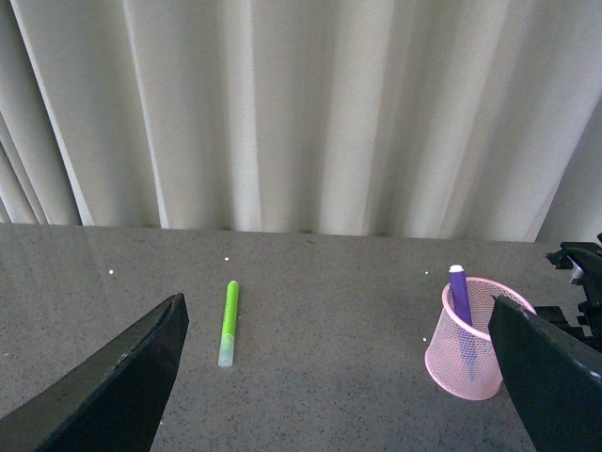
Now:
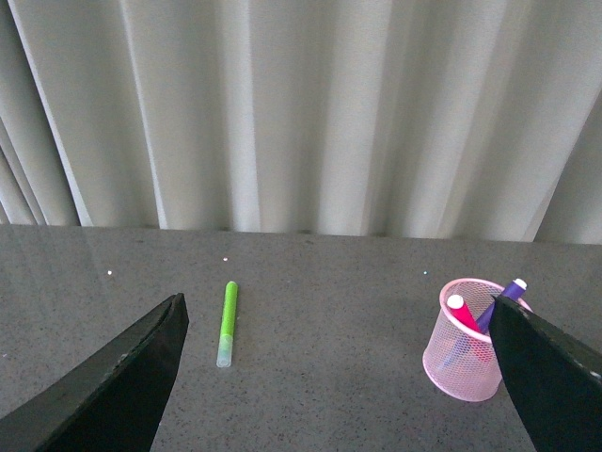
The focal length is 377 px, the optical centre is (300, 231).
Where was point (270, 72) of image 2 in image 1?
[272, 71]
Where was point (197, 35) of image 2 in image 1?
[199, 34]
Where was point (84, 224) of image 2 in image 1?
[85, 223]
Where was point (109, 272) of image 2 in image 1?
[111, 271]
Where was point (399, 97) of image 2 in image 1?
[401, 97]
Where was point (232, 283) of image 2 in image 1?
[234, 283]
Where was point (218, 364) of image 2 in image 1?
[220, 364]
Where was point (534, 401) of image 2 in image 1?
on the gripper
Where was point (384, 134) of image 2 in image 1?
[385, 134]
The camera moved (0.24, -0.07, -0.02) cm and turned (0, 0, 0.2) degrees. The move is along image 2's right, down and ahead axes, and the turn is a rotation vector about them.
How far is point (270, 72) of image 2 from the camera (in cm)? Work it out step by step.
Match in image 1: (272, 71)
Lens distortion: small
Corrected for the turn = (272, 71) rotated by (0, 0, -0.2) degrees = (271, 71)
Parallax in x = 271 − 270 = 1 px, too small to triangulate
Depth by eye ≈ 51.0 cm
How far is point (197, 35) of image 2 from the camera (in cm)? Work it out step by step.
Match in image 1: (199, 34)
Lens distortion: small
Corrected for the turn = (199, 34) rotated by (0, 0, -0.2) degrees = (198, 34)
Parallax in x = 198 − 197 = 1 px, too small to triangulate
Depth by eye ≈ 50.9 cm
